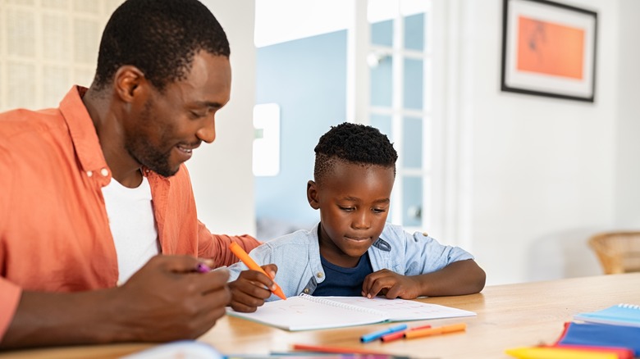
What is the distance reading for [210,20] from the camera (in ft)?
3.60

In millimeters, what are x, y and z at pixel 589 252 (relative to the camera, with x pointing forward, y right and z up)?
(4309, 1719, -468)

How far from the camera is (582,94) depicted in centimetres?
421

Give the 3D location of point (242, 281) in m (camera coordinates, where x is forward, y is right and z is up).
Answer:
(1.16, -0.13, -0.18)

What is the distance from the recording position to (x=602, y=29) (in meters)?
4.32

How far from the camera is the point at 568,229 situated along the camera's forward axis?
4215 millimetres

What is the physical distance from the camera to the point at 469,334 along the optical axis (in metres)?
1.01

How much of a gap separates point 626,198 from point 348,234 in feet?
11.3

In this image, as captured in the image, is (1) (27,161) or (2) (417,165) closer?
(1) (27,161)

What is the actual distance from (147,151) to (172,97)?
12 cm

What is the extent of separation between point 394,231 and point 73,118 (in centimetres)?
81

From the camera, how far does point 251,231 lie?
9.52ft

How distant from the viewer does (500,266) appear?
3887 mm

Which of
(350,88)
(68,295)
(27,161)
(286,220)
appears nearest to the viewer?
(68,295)

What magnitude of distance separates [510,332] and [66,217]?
2.34 ft

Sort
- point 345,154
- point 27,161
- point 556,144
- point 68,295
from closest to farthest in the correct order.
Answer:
point 68,295 < point 27,161 < point 345,154 < point 556,144

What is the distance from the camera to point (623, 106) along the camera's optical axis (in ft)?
14.2

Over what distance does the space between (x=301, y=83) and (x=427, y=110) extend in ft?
9.39

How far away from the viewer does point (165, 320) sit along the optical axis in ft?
2.72

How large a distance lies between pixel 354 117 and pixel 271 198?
11.0 ft

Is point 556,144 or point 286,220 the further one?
point 286,220

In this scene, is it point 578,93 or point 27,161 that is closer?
point 27,161

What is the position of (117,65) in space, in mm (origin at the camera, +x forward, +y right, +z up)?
(1114, -334, 189)
